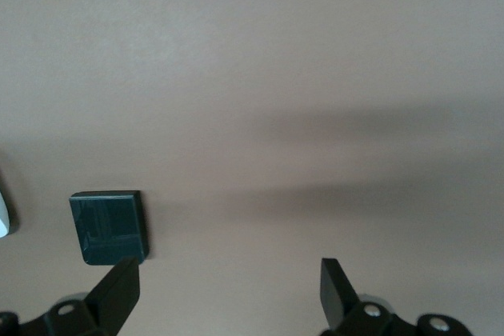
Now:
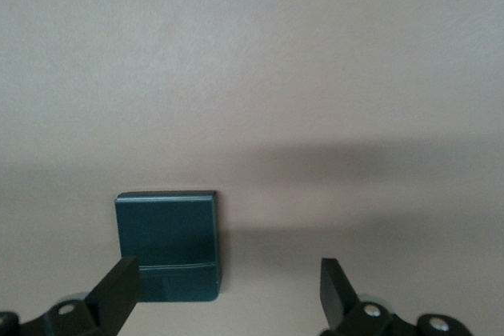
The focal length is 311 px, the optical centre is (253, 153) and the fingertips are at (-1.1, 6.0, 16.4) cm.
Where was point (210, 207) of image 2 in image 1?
[131, 203]
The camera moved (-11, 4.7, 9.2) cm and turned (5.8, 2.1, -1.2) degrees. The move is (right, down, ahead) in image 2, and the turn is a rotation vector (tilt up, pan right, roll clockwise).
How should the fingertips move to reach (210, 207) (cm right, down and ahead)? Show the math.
Same point in image 1: (131, 203)
Lens distortion: small
Corrected for the turn = (131, 203) rotated by (-5.8, -2.1, 1.2) degrees = (113, 234)
Shift in x = 113 − 210 = -97 px
Pixels from centre = 113 − 253 = -140 px
Depth = (focal length × move right − pixels from centre × move ahead) / shift = (311 × (-11) − (-140) × 9.2) / (-97) = (-3421 − (-1288)) / (-97) = -2133 / (-97) = 22.0 cm
Right of the camera = (x − centre x) × depth / focal length = (210 − 253) × 22.0 / 311 = -3.0 cm
Down from the camera = (y − centre y) × depth / focal length = (207 − 153) × 22.0 / 311 = 3.8 cm
Offset = (right, down, depth) − fingertips = (-3.0, 3.8, 22.0) − (-1.1, 6.0, 16.4) = (-1.9, -2.2, 5.6) cm
Between the fingers? no
